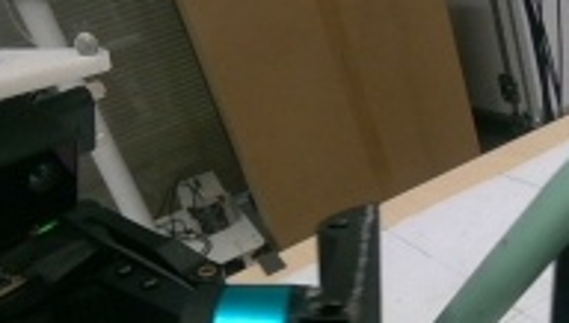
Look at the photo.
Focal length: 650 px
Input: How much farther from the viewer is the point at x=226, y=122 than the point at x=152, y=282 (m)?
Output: 1.701
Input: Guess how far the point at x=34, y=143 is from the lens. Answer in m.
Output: 0.187
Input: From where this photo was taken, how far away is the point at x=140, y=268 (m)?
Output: 0.203
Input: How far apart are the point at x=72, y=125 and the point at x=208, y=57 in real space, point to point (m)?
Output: 1.664
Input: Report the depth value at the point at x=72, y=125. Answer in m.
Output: 0.199
